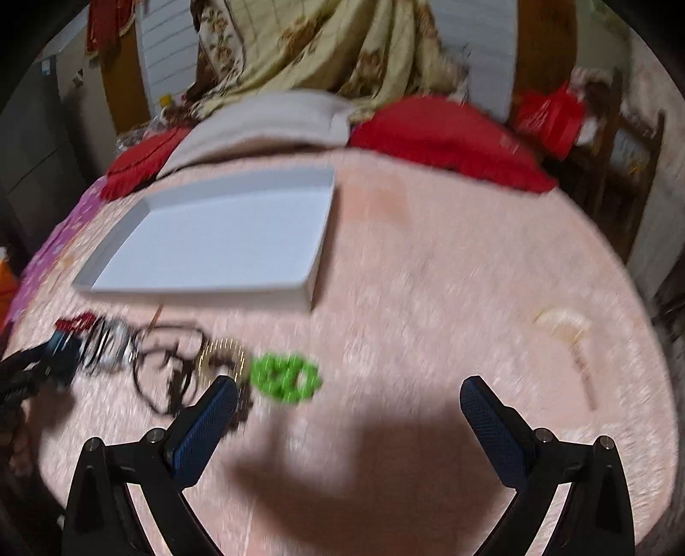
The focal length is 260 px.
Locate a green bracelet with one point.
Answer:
(285, 379)

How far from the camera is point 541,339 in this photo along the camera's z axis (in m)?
0.17

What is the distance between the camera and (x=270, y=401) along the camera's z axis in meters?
0.15

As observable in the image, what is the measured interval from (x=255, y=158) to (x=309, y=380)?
452 mm

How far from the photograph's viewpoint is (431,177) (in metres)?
0.34

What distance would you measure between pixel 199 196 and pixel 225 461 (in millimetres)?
356

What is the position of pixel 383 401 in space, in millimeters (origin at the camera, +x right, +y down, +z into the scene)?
(23, 59, 151)

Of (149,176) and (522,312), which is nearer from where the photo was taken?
(522,312)

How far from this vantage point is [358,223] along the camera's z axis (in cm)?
26.3

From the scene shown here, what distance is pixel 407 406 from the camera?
0.484 feet

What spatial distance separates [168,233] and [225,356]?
0.23m

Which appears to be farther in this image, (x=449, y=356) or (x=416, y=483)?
(x=449, y=356)

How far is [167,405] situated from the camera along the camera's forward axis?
148 mm

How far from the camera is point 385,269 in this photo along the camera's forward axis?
22.1 centimetres

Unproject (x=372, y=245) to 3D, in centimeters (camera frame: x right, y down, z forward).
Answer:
(2.6, -5.4, 24.0)

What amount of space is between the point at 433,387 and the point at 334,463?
7.6 centimetres

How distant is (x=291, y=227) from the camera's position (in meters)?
0.27

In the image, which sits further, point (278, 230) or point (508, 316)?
point (278, 230)
